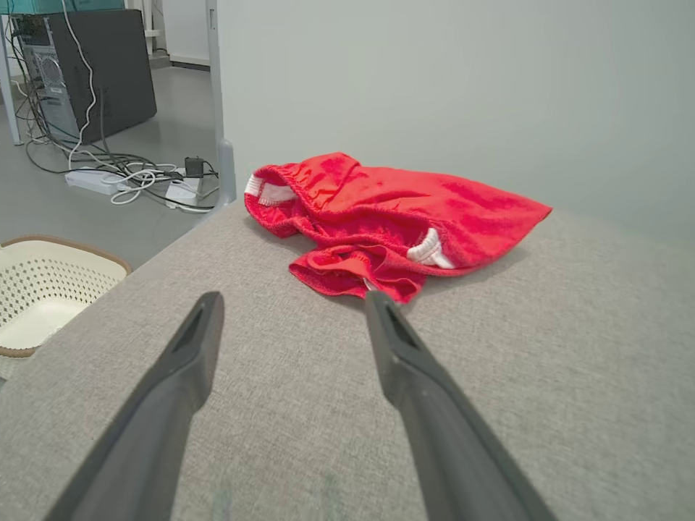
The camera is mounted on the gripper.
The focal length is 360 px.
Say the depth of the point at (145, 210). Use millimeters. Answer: Maybe 1065 millimeters.
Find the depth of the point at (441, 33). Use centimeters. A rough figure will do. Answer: About 62 centimeters from the camera.
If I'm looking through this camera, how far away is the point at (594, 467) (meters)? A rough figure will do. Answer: 0.17 meters from the camera.
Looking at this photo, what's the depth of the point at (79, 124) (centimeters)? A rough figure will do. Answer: 129 centimeters from the camera.
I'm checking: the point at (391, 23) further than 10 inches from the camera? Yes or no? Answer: yes
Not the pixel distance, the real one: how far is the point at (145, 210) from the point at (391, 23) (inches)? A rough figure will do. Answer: That's roughly 34 inches.
